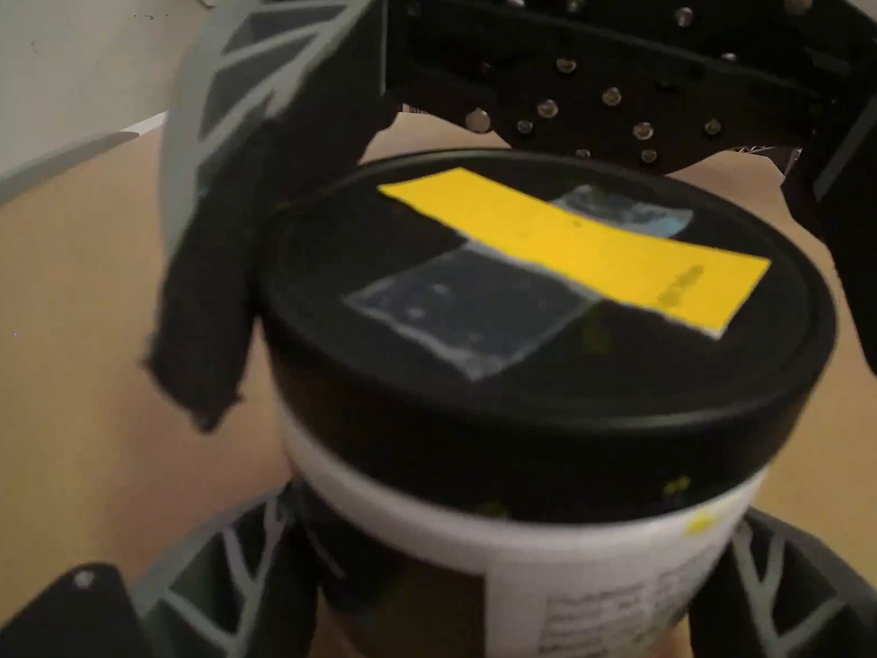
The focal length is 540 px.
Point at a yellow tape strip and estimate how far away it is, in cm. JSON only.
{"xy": [685, 282], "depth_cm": 6.8}
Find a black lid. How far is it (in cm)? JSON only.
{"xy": [631, 416], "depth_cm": 5.0}
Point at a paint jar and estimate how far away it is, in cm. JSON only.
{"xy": [533, 458], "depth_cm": 5.1}
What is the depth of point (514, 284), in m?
0.06
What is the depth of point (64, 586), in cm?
6.4
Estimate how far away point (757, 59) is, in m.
0.12
